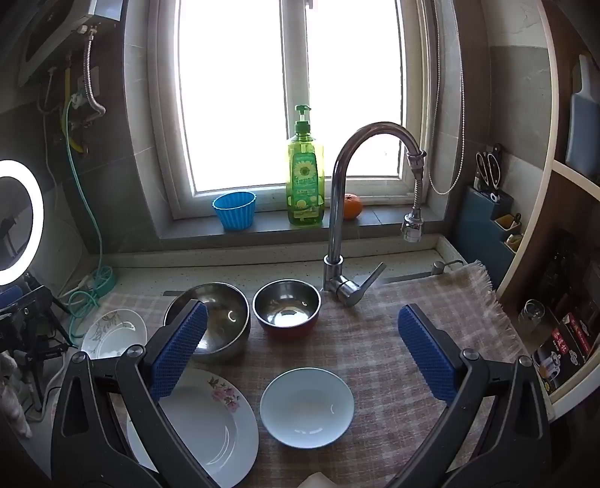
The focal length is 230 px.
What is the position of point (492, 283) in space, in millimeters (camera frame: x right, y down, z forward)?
(440, 106, 386)

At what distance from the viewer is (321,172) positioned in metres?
0.508

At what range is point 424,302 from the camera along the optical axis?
406mm

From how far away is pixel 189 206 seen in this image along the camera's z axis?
63.1 cm

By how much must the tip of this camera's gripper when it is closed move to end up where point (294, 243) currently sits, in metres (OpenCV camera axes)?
(-0.017, -0.021, 0.447)

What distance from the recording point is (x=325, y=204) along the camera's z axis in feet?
2.107

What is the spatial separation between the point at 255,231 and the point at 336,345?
33.2 cm

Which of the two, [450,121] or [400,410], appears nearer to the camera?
[400,410]

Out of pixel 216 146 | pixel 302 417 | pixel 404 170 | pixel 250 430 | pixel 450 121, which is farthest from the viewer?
pixel 404 170

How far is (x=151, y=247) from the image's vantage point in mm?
559

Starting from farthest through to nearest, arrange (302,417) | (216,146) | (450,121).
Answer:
(216,146)
(450,121)
(302,417)

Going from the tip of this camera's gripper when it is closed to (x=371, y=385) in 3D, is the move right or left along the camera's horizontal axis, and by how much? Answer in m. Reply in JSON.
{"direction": "right", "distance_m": 0.104}

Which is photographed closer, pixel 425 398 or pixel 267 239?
pixel 425 398

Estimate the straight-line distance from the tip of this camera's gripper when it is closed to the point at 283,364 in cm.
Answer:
25.1

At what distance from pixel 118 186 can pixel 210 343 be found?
0.466m

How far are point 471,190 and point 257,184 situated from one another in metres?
0.599

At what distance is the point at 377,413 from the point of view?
0.792 feet

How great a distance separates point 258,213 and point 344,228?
244 millimetres

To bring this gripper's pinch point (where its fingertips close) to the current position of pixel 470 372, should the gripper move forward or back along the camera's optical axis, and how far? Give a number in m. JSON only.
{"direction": "back", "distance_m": 0.076}

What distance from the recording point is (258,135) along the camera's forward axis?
0.574m

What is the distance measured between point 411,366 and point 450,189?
0.456 meters

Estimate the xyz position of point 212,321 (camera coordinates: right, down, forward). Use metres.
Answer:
(-0.149, 0.142, 0.351)

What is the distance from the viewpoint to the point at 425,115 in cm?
53.2

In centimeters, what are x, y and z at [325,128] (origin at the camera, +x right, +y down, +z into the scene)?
(6.9, -30.5, 60.0)

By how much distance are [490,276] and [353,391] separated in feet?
1.337

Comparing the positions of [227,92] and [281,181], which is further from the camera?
[281,181]

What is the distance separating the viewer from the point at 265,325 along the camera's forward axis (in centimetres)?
32.9
